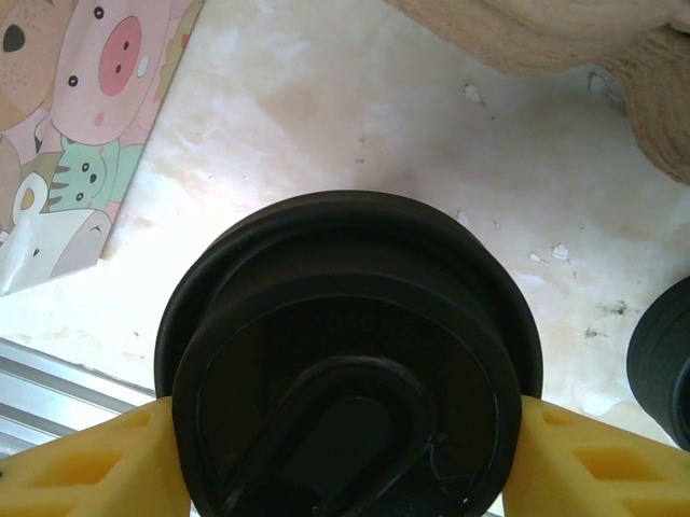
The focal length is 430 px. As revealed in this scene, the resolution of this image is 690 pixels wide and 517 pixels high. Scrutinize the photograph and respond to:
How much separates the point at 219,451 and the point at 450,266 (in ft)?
0.201

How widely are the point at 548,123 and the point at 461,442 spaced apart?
0.150m

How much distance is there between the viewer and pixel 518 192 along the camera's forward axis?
0.617 ft

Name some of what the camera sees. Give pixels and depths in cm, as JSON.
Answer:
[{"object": "takeout coffee", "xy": [345, 355], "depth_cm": 8.0}, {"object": "loose lid", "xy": [668, 361], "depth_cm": 17.4}]

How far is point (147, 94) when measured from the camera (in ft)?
0.584

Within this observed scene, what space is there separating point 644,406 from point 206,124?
0.242 meters

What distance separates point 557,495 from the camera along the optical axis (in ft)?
0.223

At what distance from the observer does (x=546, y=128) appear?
181 mm

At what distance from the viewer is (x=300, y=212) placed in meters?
0.088

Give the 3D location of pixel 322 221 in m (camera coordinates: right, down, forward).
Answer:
(-0.005, -0.009, 0.088)

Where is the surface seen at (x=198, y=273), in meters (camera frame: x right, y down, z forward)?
(-0.032, 0.002, 0.092)

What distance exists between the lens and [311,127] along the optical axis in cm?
18.9

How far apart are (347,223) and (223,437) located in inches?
1.98

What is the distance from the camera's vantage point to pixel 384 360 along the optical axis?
8.0cm

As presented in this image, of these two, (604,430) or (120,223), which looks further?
(120,223)

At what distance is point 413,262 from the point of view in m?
0.084

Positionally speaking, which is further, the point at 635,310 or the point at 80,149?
the point at 635,310

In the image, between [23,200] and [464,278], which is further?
[23,200]
